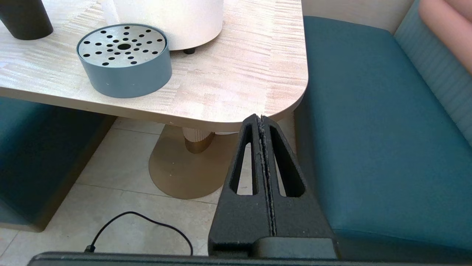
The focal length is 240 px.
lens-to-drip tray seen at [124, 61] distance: 30.6 cm
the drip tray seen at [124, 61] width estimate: 11.2 cm
